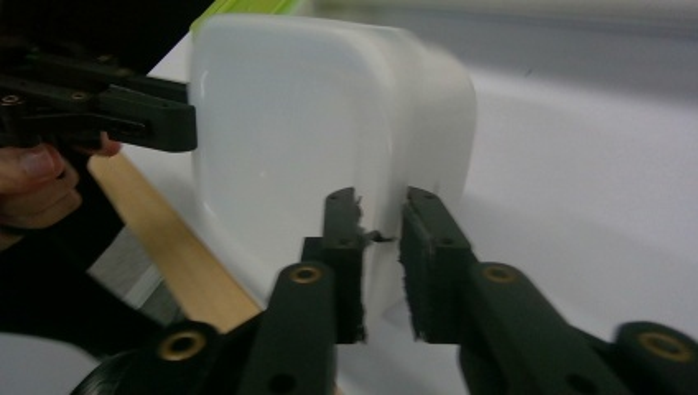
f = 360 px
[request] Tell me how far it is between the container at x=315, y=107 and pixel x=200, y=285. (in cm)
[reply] Around 17.5 centimeters.
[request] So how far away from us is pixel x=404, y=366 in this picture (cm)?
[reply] Around 16.3 centimeters.
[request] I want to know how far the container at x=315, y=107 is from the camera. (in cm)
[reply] Around 12.2 centimeters.
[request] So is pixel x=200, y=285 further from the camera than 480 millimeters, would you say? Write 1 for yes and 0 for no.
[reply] 0
